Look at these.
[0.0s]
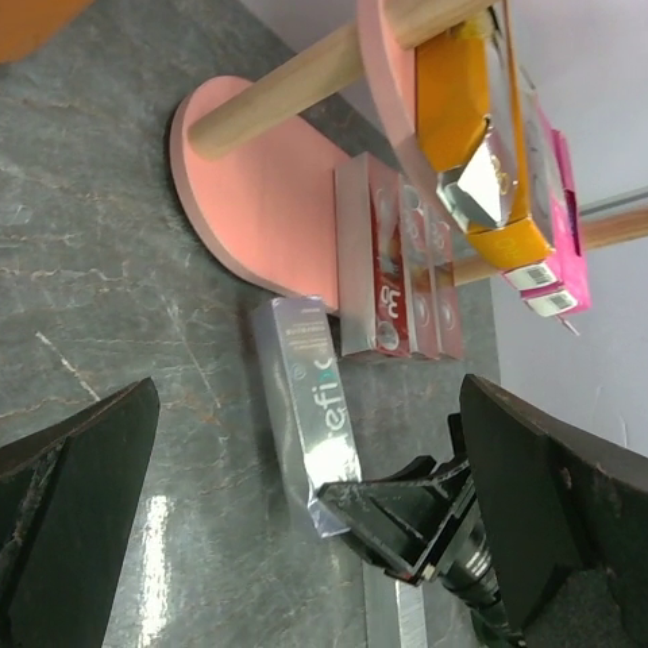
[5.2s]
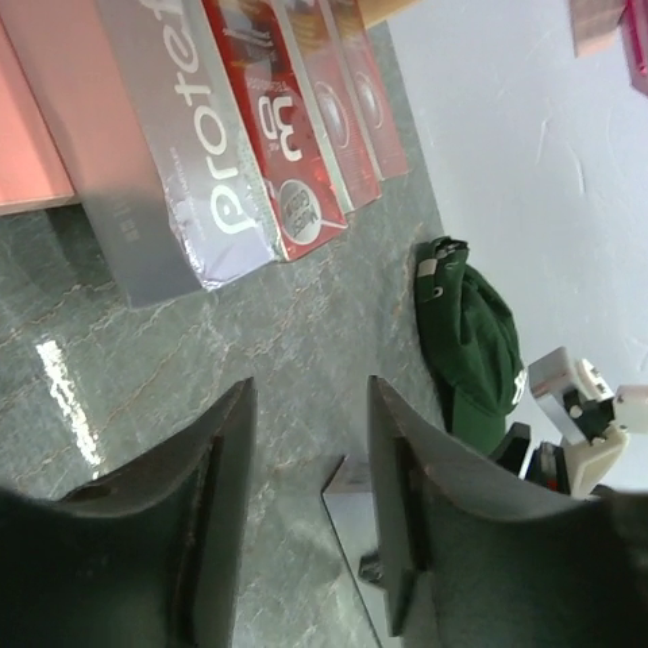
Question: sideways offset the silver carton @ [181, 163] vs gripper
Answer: left: 4 cm

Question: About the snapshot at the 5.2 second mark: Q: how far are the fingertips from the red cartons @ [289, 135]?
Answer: about 12 cm

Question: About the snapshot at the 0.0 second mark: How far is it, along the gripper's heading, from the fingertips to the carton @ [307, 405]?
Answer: about 11 cm

